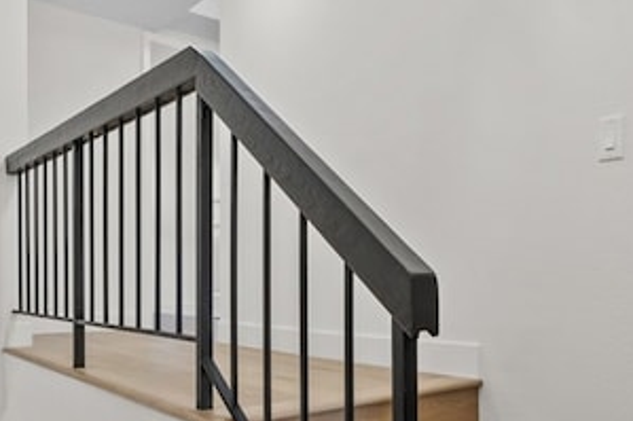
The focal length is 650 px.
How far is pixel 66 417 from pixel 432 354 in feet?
4.17

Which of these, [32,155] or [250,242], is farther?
[250,242]

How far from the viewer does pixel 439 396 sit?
207 cm

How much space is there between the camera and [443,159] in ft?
7.97

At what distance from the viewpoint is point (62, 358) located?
2.66 meters

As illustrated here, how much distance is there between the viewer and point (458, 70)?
239 centimetres

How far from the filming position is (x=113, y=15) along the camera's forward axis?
4.86 meters

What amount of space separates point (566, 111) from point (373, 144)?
98cm

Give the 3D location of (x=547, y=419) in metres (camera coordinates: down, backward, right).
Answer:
(0.67, -1.92, 0.73)

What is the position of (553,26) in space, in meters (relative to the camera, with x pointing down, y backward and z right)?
(-0.59, -2.04, 0.77)

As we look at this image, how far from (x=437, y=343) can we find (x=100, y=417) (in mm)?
1131

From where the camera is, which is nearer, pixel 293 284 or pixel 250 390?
pixel 250 390

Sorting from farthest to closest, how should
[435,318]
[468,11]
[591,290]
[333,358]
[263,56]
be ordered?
[263,56] → [333,358] → [468,11] → [591,290] → [435,318]

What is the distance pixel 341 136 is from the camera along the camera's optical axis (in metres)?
2.98

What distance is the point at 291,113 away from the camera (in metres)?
3.34

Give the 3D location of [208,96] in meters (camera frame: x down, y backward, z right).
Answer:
(-0.25, -1.56, -0.23)

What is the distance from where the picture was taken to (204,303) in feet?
5.33

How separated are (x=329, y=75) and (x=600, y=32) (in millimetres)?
1432

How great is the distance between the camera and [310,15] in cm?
325

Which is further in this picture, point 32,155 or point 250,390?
point 32,155

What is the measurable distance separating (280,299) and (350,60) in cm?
122

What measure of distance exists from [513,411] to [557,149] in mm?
881

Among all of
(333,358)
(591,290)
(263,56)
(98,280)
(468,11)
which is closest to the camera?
(591,290)
